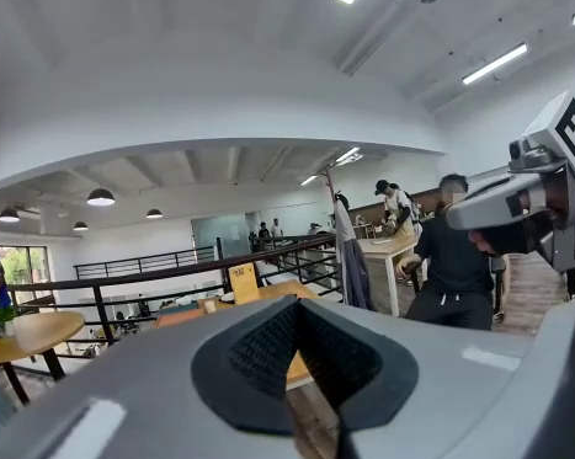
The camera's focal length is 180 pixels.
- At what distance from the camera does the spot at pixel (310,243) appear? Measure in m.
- Roughly 1.959m
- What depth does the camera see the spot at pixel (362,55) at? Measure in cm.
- Roughly 187.6cm
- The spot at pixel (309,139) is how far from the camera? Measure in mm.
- Roughly 2028mm
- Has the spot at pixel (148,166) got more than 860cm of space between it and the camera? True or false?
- False
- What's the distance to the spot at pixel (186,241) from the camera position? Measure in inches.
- Roughly 232.7in
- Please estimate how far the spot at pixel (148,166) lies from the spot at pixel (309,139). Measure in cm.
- Roughly 451.9cm
